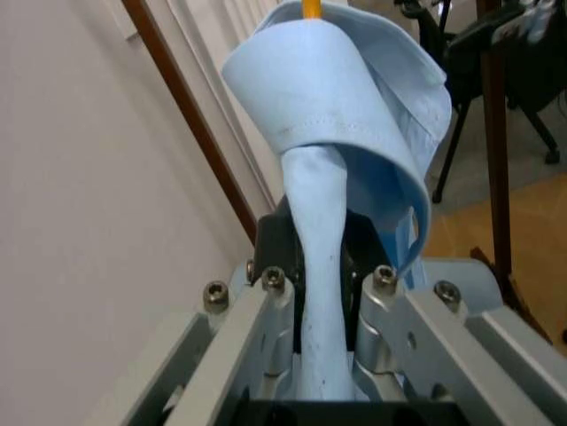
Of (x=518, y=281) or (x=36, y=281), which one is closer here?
(x=36, y=281)

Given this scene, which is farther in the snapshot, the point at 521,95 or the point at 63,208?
the point at 521,95

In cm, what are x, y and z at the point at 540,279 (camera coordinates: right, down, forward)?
(103.8, 19.1, 113.3)

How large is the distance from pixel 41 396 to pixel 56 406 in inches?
0.95

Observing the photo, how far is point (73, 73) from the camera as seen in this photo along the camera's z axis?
1.933 ft

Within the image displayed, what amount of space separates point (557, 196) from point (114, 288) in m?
1.728

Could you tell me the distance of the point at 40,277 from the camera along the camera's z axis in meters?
0.435

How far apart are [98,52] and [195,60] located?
0.419 metres

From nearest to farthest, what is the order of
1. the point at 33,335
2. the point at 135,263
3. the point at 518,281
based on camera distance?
the point at 33,335, the point at 135,263, the point at 518,281

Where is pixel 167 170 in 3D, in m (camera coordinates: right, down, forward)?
(-0.308, -0.090, 0.782)

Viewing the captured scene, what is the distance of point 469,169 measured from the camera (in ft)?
5.216

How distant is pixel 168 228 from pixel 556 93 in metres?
1.538

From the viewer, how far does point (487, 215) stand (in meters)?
1.387

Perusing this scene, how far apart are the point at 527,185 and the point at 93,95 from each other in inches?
69.66

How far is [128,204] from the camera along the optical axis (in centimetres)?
63.3

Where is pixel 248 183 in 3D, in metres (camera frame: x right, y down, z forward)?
(-0.133, -0.098, 1.182)

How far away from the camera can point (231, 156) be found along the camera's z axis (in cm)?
111.3

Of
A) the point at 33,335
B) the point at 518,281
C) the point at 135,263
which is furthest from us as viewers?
the point at 518,281

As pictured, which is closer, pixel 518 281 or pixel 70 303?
pixel 70 303

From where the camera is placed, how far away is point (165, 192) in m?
0.753

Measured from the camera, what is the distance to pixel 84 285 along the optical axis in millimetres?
496

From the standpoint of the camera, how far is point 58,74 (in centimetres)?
55.6

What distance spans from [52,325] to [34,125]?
0.260 meters
